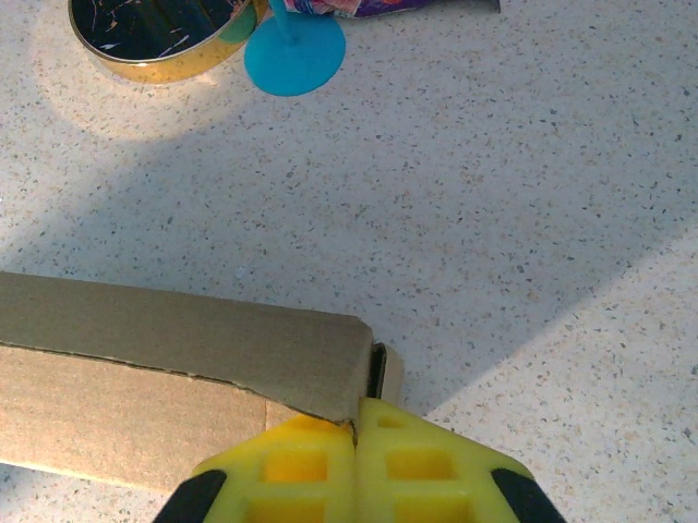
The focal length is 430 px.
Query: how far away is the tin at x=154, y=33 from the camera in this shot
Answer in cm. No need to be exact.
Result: 30 cm
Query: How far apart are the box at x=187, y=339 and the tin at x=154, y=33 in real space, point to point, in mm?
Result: 295 mm
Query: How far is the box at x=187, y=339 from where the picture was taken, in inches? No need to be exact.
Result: 4 in
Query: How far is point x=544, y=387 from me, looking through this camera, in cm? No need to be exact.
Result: 22 cm
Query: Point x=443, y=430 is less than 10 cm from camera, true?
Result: Yes
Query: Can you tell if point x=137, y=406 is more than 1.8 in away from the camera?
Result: Yes
